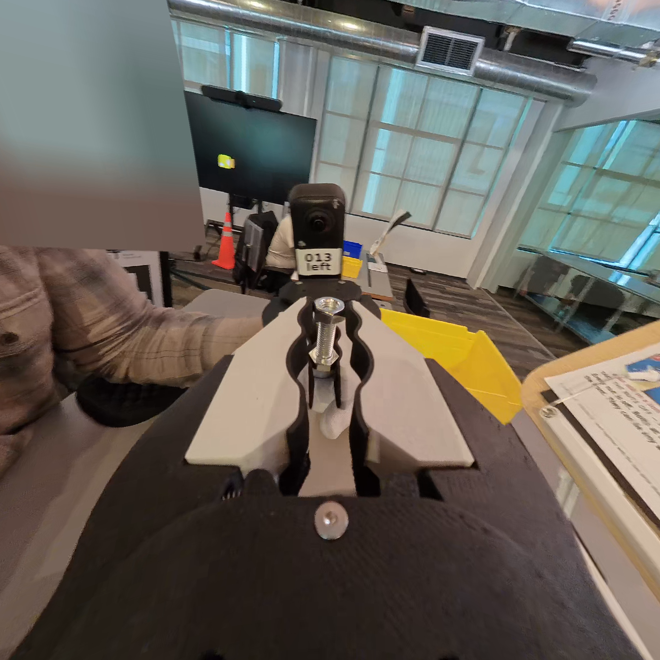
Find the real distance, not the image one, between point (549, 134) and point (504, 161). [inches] The distance of point (549, 134) from point (504, 161) is about 23.6 inches.
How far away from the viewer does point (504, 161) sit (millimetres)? From the lens, point (504, 161) is about 4408 millimetres away.
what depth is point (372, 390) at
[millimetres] The camera sees point (372, 390) at a depth of 82 millimetres.
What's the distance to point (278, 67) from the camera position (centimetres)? From the viewpoint of this photo, point (278, 67) is 394.1 centimetres away.
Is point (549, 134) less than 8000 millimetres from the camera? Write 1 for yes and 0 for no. 1
